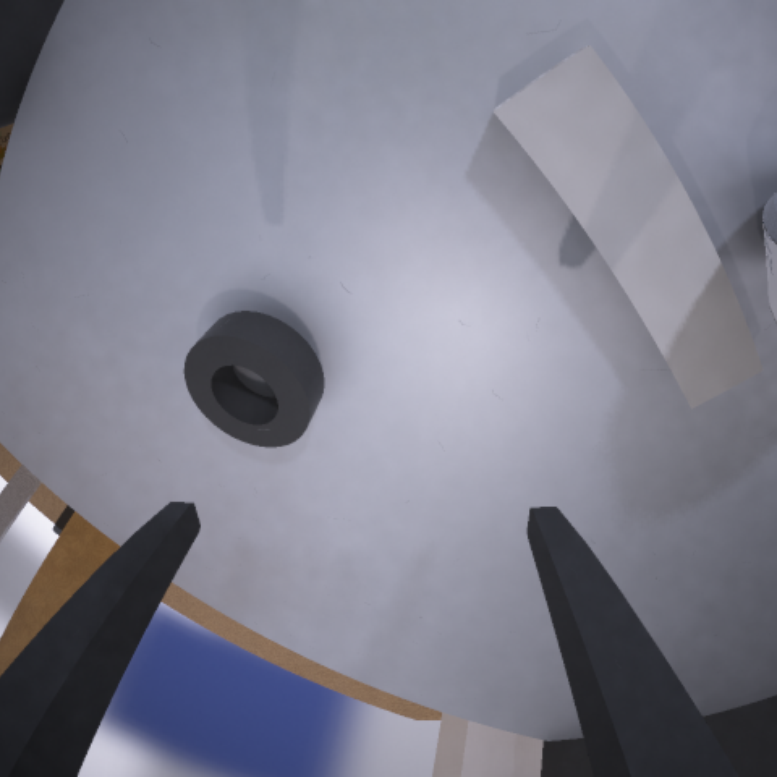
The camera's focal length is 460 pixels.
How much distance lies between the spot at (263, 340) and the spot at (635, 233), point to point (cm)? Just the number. 13.3
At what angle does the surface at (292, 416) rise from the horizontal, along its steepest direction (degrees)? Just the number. 0
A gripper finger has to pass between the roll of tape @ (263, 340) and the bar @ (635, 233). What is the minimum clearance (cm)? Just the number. 11.1
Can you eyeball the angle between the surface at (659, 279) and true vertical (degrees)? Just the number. 90
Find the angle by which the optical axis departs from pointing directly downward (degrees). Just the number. 41
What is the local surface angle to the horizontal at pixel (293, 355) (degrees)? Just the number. 90
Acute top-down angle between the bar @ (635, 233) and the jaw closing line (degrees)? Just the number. 48
